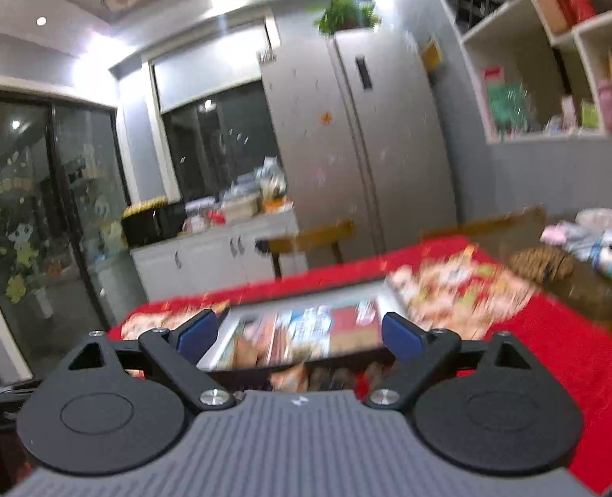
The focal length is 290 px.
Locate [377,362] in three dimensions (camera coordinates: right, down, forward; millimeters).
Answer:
(86, 138, 326)

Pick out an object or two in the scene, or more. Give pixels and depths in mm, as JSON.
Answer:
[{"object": "woven coaster", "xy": [542, 262], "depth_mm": 458}]

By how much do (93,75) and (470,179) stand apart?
2931mm

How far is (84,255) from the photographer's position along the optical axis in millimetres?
1634

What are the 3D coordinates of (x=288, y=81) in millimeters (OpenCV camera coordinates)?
(-93, -887, 1369)

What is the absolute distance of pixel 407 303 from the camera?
0.478 meters

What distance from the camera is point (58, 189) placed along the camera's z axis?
1400 millimetres

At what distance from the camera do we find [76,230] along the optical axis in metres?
1.553

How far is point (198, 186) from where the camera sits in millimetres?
2369

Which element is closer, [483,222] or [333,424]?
[333,424]

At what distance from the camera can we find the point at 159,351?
0.074 m

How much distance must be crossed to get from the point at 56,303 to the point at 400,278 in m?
1.905

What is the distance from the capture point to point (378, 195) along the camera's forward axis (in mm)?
1512

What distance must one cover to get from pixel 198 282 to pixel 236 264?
1.113 ft

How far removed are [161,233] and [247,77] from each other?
4.681 feet

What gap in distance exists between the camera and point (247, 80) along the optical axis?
6.803 ft

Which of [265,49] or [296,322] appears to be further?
[265,49]

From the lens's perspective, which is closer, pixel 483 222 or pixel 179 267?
pixel 483 222
